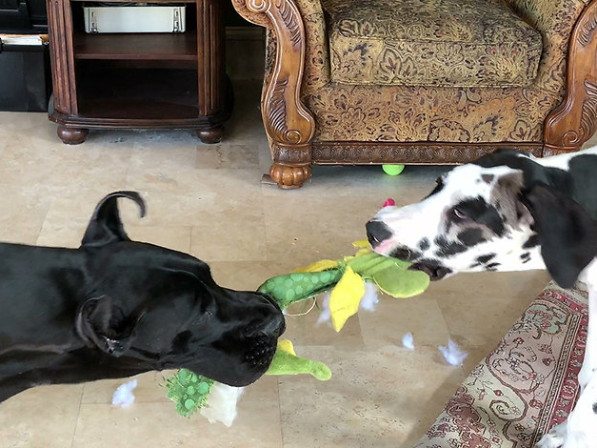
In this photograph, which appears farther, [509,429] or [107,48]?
[107,48]

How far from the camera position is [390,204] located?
201 cm

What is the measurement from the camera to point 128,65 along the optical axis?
13.2 ft

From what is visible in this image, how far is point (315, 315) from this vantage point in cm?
253

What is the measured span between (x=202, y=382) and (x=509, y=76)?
181 centimetres

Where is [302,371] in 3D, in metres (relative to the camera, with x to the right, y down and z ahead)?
(0.01, 0.28, 1.73)

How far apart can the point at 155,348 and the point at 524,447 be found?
3.51 feet

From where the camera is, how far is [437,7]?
3.16 metres

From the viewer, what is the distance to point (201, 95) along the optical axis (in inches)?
139

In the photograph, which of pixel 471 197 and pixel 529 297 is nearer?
pixel 471 197

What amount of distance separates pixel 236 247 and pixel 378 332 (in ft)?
1.93

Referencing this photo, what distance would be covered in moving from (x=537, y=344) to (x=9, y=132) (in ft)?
7.66

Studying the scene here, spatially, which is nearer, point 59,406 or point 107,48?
point 59,406

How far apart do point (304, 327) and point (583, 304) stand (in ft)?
2.62

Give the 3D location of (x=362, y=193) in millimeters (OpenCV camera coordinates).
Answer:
(229, -108, 3238)

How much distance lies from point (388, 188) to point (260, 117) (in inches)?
34.7

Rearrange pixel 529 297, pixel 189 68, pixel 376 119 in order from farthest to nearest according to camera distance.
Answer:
pixel 189 68
pixel 376 119
pixel 529 297

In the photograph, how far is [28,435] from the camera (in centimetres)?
204

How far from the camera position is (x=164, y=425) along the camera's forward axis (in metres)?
2.09

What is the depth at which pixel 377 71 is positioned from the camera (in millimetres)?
3044

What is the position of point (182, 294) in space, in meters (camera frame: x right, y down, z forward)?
(-0.17, 0.10, 1.31)

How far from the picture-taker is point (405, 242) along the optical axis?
5.23 ft

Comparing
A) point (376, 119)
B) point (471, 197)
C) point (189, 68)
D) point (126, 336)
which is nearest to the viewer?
point (126, 336)
